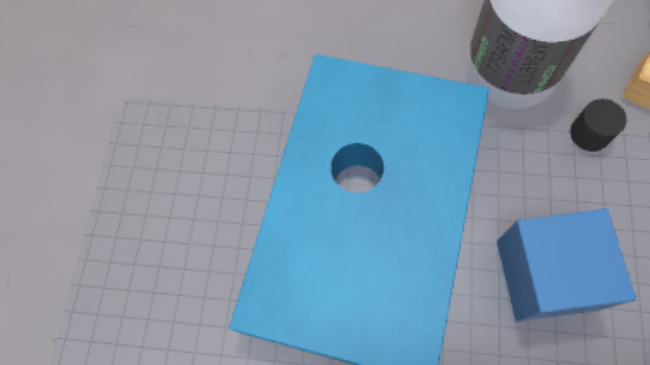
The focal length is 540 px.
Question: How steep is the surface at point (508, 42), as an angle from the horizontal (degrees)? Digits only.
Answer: 90

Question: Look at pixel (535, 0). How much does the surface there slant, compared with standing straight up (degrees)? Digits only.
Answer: 31

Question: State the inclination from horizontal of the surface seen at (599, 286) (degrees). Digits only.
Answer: 0

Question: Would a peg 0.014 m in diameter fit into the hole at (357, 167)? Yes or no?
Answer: yes

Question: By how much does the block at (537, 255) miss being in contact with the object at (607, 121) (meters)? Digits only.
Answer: 0.042

